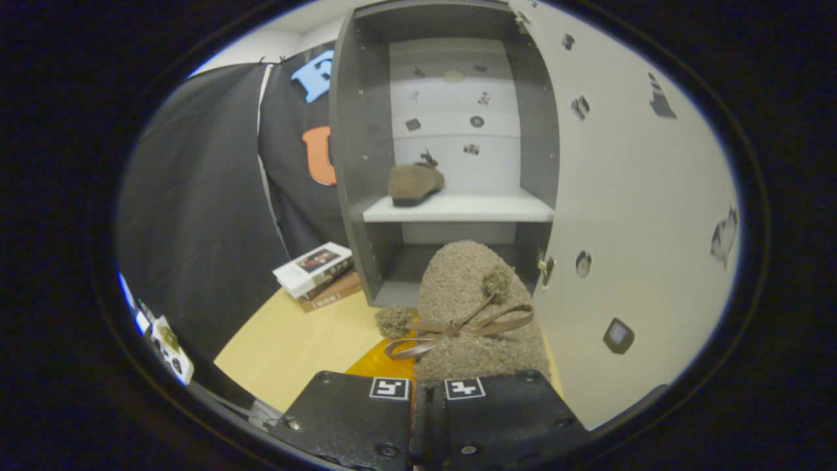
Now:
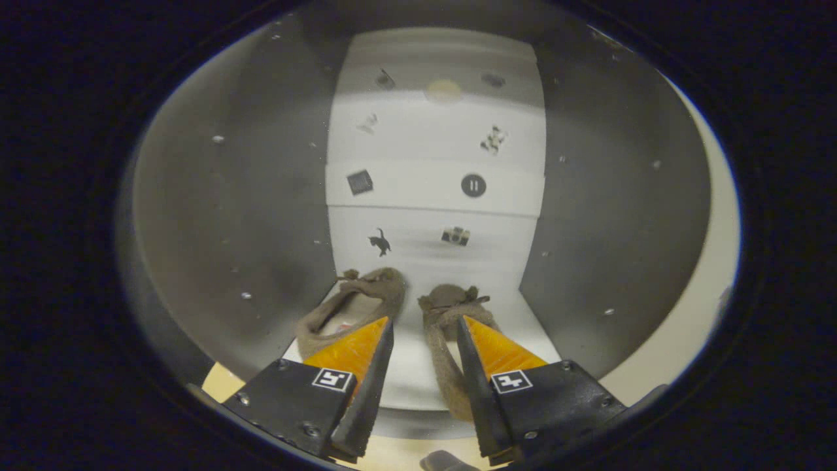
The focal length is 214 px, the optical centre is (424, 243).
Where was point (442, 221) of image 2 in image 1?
[462, 141]
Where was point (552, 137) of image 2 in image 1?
[518, 93]
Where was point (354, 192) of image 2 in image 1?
[410, 130]
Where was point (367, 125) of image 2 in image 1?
[413, 96]
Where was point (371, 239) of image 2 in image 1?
[422, 155]
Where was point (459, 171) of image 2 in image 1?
[467, 115]
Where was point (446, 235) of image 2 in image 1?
[465, 149]
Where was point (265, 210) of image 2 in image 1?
[372, 128]
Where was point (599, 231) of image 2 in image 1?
[539, 126]
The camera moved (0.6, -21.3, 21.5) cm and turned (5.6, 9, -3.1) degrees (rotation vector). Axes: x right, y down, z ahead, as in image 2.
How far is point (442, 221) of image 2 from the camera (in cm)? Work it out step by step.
Match in image 1: (462, 141)
Lens distortion: too large to triangulate
Depth by eye ≈ 31.8 cm
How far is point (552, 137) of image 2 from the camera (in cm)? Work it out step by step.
Match in image 1: (518, 93)
Lens distortion: too large to triangulate
Depth by eye ≈ 25.0 cm
